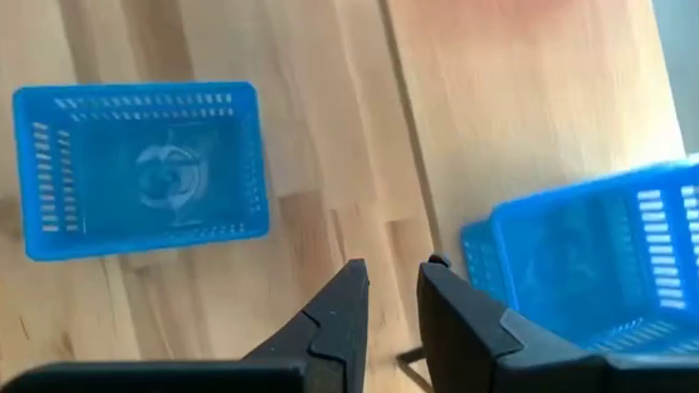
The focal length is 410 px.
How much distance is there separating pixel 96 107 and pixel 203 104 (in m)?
0.074

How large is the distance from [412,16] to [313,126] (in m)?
0.153

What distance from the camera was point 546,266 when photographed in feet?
0.821

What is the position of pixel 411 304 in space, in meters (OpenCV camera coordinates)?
(0.060, 0.103, 0.388)

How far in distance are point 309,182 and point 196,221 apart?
10.0 centimetres

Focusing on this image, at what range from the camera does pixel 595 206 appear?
0.852 feet

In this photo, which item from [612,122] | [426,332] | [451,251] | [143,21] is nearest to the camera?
[426,332]

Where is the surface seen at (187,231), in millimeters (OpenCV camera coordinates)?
(-129, 28, 328)

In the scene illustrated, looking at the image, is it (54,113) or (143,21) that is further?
(143,21)

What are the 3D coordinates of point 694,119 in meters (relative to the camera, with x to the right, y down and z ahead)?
(1.277, -0.283, 1.487)

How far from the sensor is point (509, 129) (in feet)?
0.824

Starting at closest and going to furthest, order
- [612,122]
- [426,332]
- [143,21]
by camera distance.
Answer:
1. [426,332]
2. [612,122]
3. [143,21]

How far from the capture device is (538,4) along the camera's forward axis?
0.862 feet

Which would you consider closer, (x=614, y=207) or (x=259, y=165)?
(x=614, y=207)

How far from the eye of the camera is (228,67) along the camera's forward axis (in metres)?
0.351

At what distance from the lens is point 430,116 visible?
9.33 inches

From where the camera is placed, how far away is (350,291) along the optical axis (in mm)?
83

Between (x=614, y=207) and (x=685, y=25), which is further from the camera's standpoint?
(x=685, y=25)

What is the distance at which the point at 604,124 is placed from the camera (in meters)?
0.272

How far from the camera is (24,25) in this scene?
31.2 cm

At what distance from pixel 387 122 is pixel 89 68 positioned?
250 millimetres

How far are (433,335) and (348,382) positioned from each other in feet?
0.107

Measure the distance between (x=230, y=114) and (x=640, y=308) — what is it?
1.089 ft
